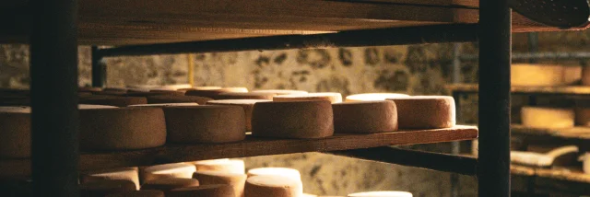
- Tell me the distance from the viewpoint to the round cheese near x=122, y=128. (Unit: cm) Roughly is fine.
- The round cheese near x=122, y=128 lies at roughly 261 centimeters from the camera.
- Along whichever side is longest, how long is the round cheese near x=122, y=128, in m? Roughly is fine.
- End to end, the round cheese near x=122, y=128 spans about 0.21 meters.
